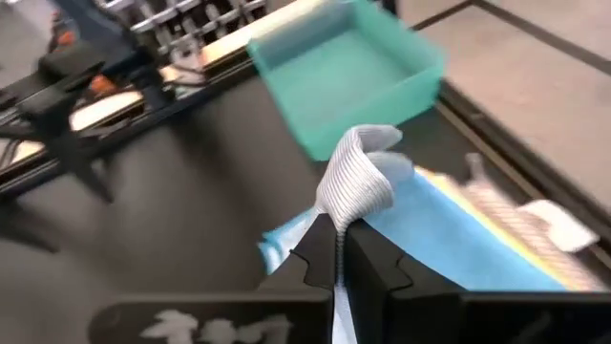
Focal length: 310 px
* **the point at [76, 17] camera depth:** 41 centimetres.
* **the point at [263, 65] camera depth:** 49 centimetres.
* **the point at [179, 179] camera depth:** 45 centimetres.
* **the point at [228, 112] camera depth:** 51 centimetres.
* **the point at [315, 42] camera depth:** 53 centimetres.
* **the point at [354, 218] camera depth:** 10 centimetres.
